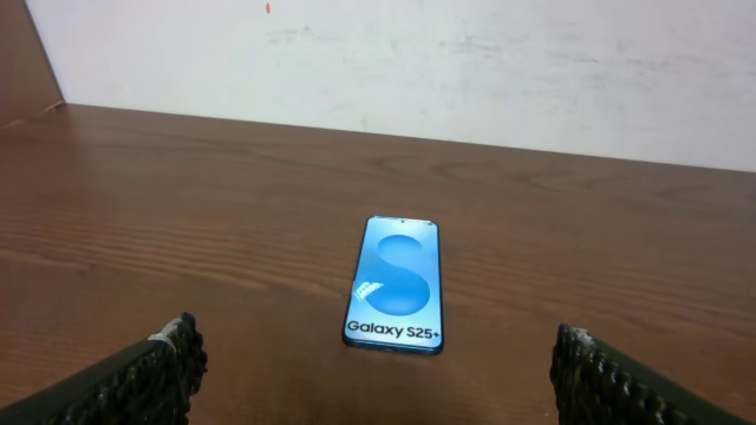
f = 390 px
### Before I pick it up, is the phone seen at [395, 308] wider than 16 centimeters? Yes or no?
No.

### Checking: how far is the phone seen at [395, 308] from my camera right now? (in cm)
It's 30.3 centimeters away.

